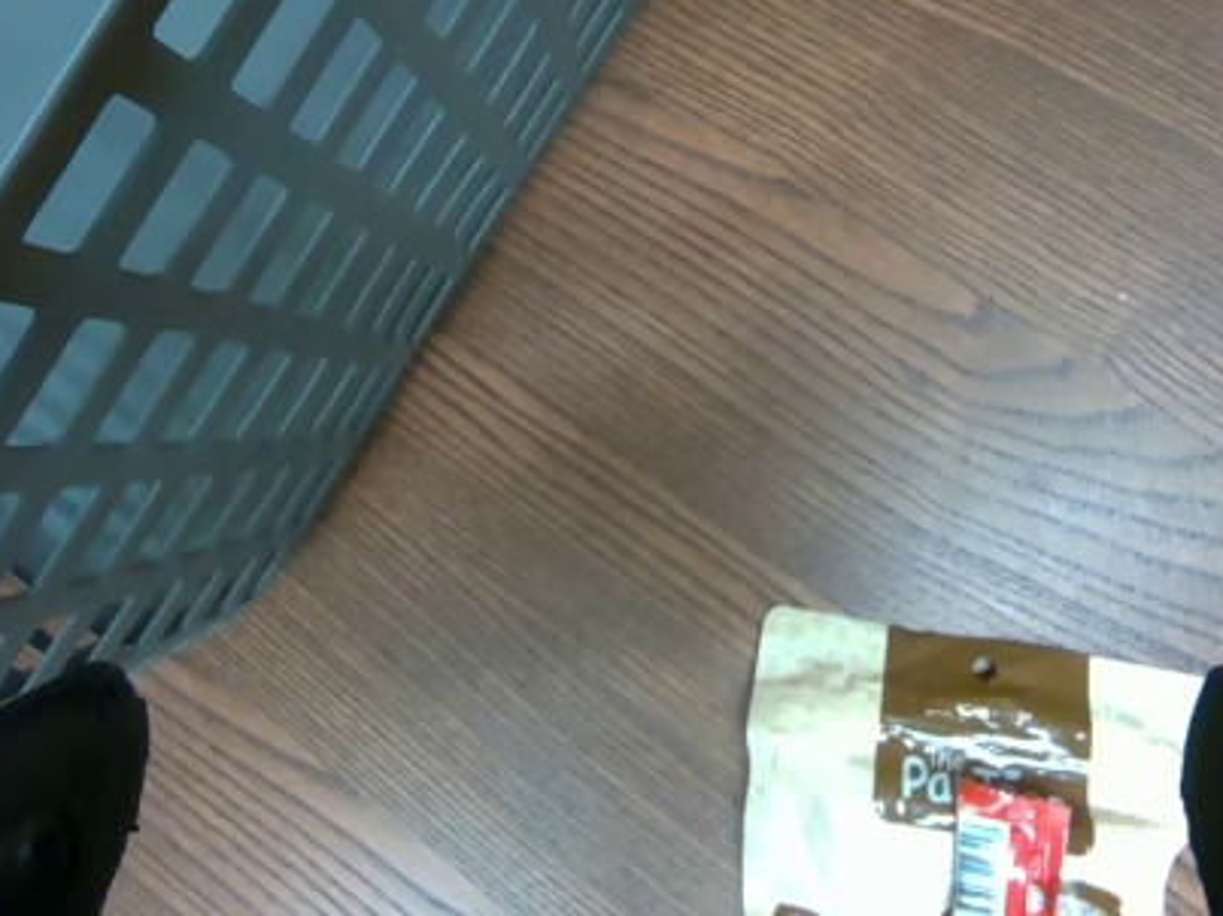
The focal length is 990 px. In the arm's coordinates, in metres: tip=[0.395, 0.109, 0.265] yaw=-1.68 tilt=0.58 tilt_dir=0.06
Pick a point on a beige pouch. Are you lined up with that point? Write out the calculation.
Beige pouch: at (966, 765)
Going straight down, the gripper lands at: (731, 547)
Gap right in the image ≈ 0.079 m
Gap up in the image ≈ -0.070 m
Image right, in the arm's axes = (cos(yaw), sin(yaw)) = (cos(-1.68), sin(-1.68)) = (-0.109, -0.994)
Image up, in the arm's axes = (-sin(yaw), cos(yaw)) = (0.994, -0.109)
Move = gap right * image right + gap up * image up = 0.079 * (-0.109, -0.994) + (-0.070) * (0.994, -0.109) = (-0.078, -0.071) m
New position = tip + move = (0.395, 0.109) + (-0.078, -0.071) = (0.317, 0.038) m
Distance to move = sqrt((-0.078)^2 + (-0.071)^2) = 0.105 m
Lined up (within 0.02 m)? 0.105 >= 0.02, so no
